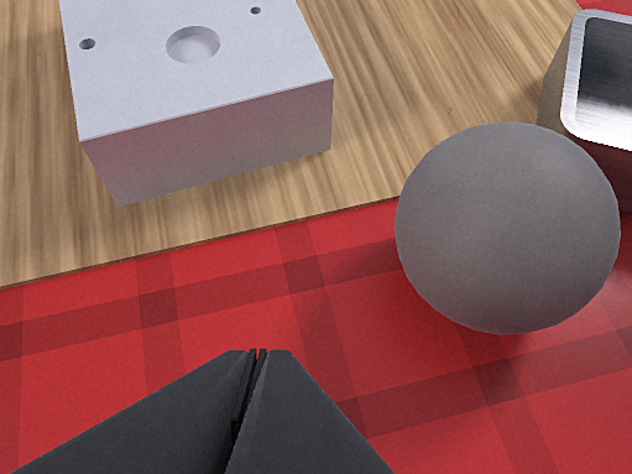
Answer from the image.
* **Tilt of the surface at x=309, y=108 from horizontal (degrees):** 90
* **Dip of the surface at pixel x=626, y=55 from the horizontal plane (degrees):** 90
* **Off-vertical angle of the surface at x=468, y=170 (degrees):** 57
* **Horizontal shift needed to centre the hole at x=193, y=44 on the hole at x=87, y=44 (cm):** 4
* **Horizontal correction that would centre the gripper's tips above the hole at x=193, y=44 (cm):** 14
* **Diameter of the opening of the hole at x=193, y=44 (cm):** 2
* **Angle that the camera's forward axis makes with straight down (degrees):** 29
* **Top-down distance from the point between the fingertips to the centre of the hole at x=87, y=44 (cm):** 15
